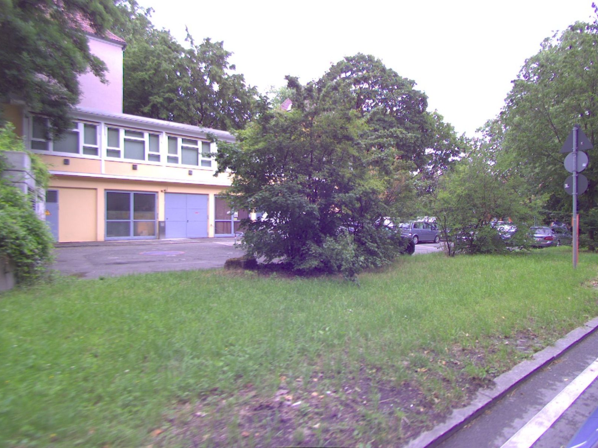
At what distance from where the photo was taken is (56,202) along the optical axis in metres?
22.4

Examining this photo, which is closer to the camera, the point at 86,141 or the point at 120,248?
the point at 120,248

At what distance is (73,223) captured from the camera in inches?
903

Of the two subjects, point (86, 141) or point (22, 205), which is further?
point (86, 141)

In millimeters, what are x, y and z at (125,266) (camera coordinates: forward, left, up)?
(12739, 5833, -1355)

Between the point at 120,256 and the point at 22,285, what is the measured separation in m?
8.05

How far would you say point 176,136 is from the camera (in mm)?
26124

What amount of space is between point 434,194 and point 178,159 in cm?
1873

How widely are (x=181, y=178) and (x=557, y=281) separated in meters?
23.4

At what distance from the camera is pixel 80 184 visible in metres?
23.0

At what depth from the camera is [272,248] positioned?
975cm

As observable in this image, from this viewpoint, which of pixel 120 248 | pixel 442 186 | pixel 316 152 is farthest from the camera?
pixel 120 248

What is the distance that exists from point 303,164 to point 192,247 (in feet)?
38.1

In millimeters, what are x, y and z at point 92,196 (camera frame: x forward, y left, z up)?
(23549, 12780, 1642)

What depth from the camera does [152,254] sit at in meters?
16.9

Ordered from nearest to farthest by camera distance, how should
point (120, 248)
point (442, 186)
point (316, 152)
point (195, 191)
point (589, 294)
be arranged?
point (589, 294), point (316, 152), point (442, 186), point (120, 248), point (195, 191)

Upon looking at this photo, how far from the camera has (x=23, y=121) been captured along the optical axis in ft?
68.7

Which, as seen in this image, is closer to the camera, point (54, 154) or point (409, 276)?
point (409, 276)

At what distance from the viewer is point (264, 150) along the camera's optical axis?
9749 millimetres

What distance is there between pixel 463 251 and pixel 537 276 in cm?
703

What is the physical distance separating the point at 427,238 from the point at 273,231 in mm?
18792

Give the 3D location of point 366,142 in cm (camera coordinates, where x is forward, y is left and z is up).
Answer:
(1117, -205, 239)

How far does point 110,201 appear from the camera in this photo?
79.3 feet
